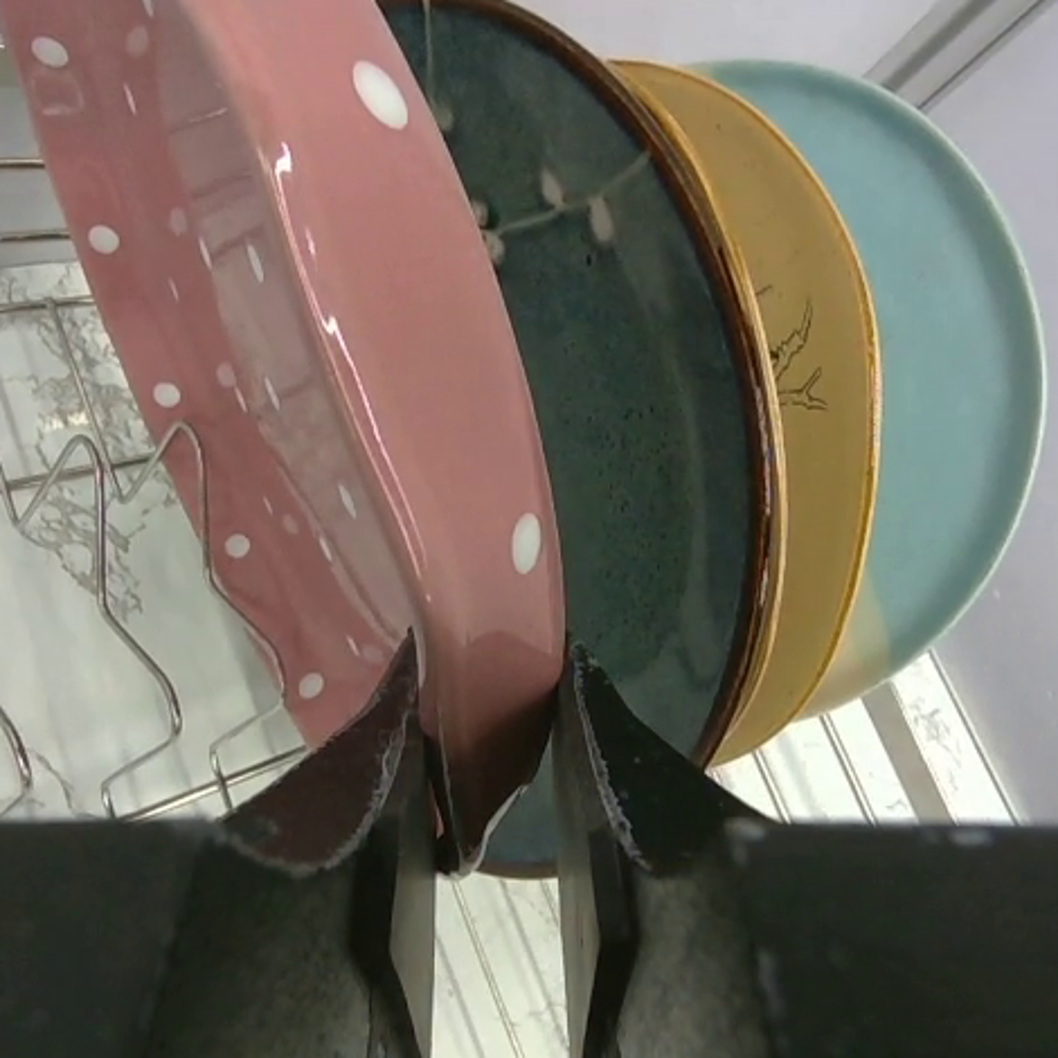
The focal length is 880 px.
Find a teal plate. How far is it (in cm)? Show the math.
Position in the image: (962, 356)
Edge pixels: (850, 77), (943, 630)
Size in pixels = √((943 − 850)² + (630 − 77)²) = 561 px
Actual size ≈ 15.4 cm
Distance = focal length × actual size ÷ size in pixels = 880 × 15.4 ÷ 561 = 24.2 cm
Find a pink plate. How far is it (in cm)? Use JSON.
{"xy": [302, 221], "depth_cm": 9.8}
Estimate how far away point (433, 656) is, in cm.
11.0
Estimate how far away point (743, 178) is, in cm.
19.3
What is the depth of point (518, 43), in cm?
16.7
